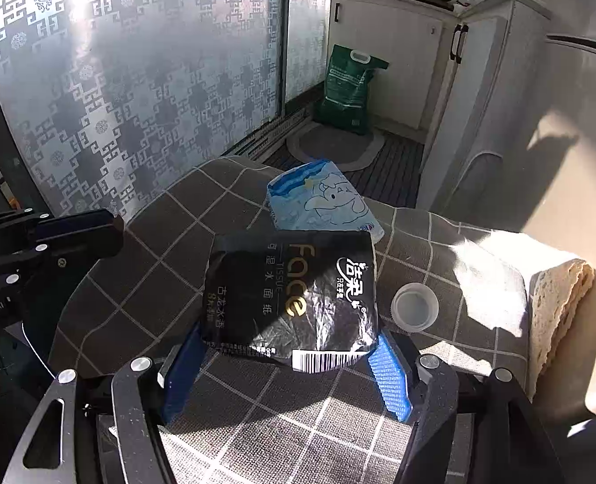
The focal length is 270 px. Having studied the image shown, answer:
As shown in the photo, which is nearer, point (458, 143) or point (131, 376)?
point (131, 376)

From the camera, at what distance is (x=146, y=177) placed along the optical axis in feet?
1.82

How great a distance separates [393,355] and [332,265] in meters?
0.04

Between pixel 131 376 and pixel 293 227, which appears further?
pixel 293 227

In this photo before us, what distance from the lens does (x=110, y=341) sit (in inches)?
4.63

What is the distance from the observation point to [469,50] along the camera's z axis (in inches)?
17.19

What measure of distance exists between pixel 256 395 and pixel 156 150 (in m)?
0.60

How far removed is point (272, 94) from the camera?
90.5 cm

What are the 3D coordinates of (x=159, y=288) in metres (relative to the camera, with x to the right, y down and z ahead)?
(-0.084, 0.029, 0.149)

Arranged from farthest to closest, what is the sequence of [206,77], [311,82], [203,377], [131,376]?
[311,82] → [206,77] → [203,377] → [131,376]

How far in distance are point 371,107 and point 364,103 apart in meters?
0.11

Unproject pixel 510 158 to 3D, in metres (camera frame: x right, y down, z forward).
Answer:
(0.330, -0.126, 0.309)

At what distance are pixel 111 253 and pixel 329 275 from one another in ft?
0.39

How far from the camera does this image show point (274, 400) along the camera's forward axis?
121 millimetres

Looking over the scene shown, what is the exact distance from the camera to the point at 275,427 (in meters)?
0.11

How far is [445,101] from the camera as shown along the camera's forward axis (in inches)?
27.71

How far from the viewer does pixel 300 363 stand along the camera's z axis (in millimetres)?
95

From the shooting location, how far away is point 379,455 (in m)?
0.10

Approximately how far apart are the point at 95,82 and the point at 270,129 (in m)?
0.72

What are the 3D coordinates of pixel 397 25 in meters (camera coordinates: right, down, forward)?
(0.462, -0.965, 0.869)

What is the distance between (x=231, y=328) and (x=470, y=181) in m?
0.50

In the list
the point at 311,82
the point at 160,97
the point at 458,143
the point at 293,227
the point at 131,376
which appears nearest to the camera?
the point at 131,376

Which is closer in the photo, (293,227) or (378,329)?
(378,329)
